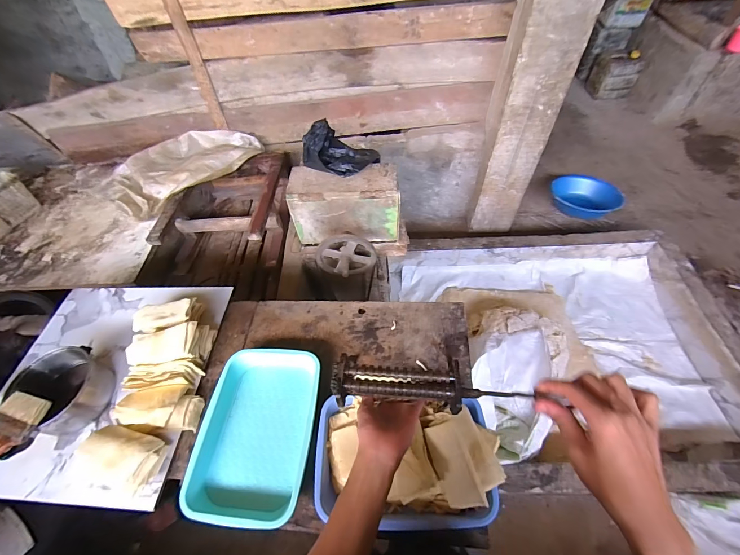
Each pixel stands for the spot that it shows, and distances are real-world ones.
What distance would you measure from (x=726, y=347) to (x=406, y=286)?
54.50 inches

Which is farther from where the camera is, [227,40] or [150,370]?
[227,40]

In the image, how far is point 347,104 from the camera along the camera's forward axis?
1586 millimetres

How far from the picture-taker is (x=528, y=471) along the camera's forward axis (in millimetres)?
1131

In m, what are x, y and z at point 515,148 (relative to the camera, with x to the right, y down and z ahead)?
(0.694, -0.616, 1.559)

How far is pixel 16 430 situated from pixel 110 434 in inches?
6.05

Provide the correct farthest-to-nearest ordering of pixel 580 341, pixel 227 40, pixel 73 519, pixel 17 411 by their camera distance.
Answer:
pixel 580 341 > pixel 227 40 > pixel 73 519 > pixel 17 411

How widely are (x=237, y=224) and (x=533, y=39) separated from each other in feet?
4.453

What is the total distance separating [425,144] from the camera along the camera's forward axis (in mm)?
1731

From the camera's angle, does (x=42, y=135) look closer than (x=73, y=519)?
No

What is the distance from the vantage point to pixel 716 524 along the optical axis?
1.075 metres

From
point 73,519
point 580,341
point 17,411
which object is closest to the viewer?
point 17,411

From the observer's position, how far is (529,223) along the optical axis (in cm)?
203.1

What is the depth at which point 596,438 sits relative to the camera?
0.310 meters

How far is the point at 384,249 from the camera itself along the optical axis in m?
1.170

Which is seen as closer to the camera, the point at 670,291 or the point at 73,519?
the point at 73,519

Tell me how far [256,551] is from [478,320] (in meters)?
1.326

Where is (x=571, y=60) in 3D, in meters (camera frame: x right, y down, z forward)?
(0.757, -0.818, 1.227)

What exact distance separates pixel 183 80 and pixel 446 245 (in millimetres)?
1483

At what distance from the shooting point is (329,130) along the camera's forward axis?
103.8cm

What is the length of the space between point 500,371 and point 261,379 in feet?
3.325

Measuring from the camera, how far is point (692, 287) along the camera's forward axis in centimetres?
150.9

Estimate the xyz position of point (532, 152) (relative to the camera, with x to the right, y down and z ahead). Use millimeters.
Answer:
(780, -599, 1563)
